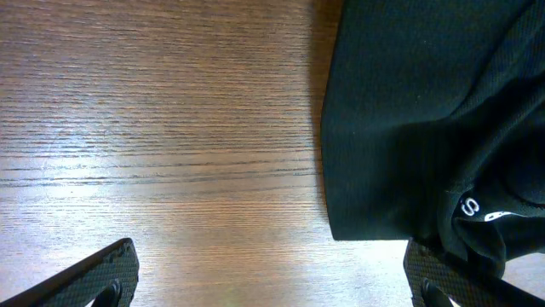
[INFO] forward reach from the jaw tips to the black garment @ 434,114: 6.1 centimetres.
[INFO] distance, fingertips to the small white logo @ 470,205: 12.2 centimetres.
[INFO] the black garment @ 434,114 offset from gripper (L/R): 8.1 centimetres right.
